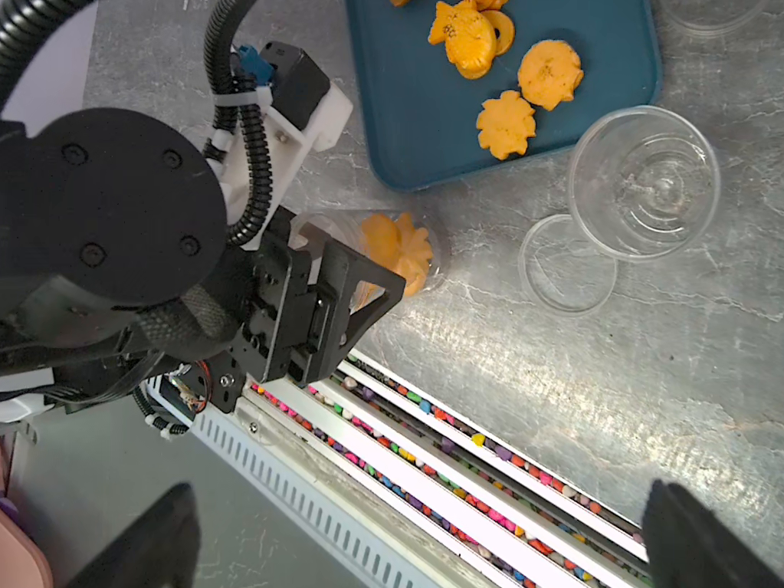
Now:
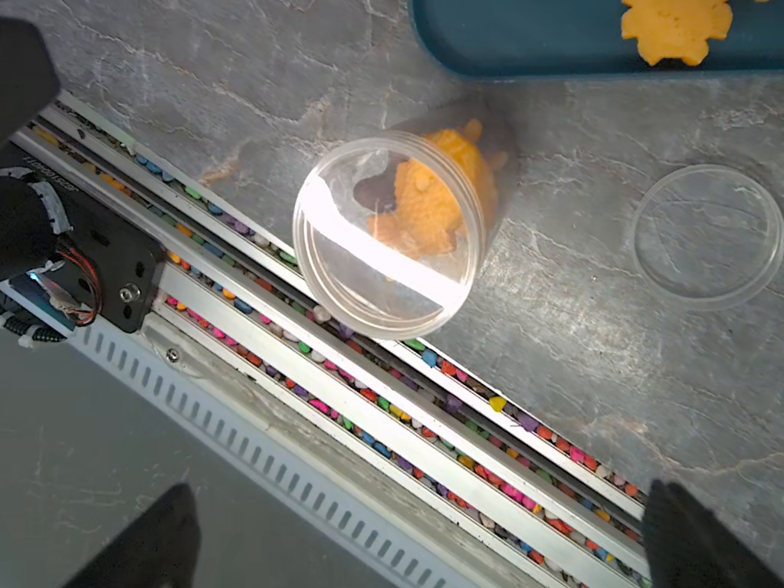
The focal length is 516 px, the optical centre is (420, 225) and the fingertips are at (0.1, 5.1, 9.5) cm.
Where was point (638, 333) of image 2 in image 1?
[550, 349]
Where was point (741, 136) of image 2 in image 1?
[575, 193]
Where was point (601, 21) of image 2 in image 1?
[470, 141]
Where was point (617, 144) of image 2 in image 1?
[503, 214]
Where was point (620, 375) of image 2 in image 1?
[546, 387]
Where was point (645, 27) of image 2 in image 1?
[492, 139]
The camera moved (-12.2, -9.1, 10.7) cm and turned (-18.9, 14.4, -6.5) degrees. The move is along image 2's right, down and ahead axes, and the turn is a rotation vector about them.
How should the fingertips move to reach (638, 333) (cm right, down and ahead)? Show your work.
In image 1: (550, 349)
Lens distortion: small
Without the rotation = (550, 349) rotated by (18.9, -14.4, 6.5) degrees = (411, 181)
Shift in x = 411 - 638 = -227 px
Pixels from centre = 411 - 420 = -9 px
Depth = (focal length * move right - pixels from centre * move ahead) / shift = (516 * (-12.2) - (-9) * 10.7) / (-227) = (-6295.2 - (-96.3)) / (-227) = -6198.9 / (-227) = 27.3 cm
Right of the camera ~ 11.5 cm
Down from the camera ~ 5.3 cm
Offset = (right, down, depth) - fingertips = (11.5, 5.3, 27.3) - (0.1, 5.1, 9.5) = (11.4, 0.2, 17.8) cm
Would the fingertips close on that exact spot? no
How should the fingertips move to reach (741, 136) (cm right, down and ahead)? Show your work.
In image 1: (575, 193)
Lens distortion: small
Without the rotation = (575, 193) rotated by (18.9, -14.4, 6.5) degrees = (459, 28)
Shift in x = 459 - 741 = -282 px
Pixels from centre = 459 - 420 = 39 px
Depth = (focal length * move right - pixels from centre * move ahead) / shift = (516 * (-12.2) - 39 * 10.7) / (-282) = (-6295.2 - 417.3) / (-282) = -6712.5 / (-282) = 23.8 cm
Right of the camera ~ 14.8 cm
Down from the camera ~ -3.8 cm
Offset = (right, down, depth) - fingertips = (14.8, -3.8, 23.8) - (0.1, 5.1, 9.5) = (14.7, -8.9, 14.3) cm
Would the fingertips close on that exact spot? no
